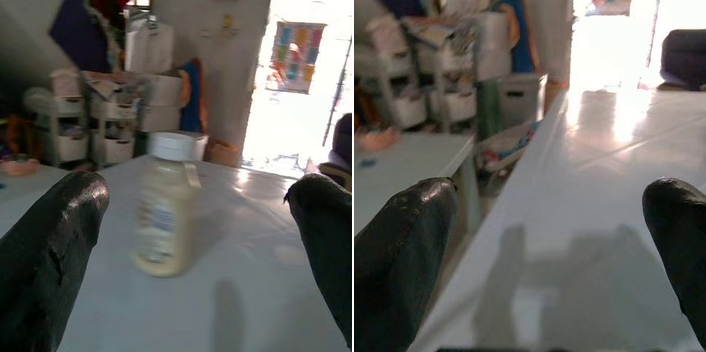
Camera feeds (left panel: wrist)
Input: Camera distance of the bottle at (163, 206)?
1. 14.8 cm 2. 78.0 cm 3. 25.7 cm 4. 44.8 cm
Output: 3.
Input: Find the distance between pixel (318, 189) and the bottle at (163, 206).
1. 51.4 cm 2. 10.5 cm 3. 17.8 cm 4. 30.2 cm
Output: 3.
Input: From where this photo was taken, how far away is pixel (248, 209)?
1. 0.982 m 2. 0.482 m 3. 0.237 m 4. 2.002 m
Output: 2.
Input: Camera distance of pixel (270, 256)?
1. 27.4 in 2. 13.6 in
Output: 2.
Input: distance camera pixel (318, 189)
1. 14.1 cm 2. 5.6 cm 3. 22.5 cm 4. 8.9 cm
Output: 4.
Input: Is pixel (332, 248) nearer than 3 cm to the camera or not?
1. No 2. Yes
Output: 1.
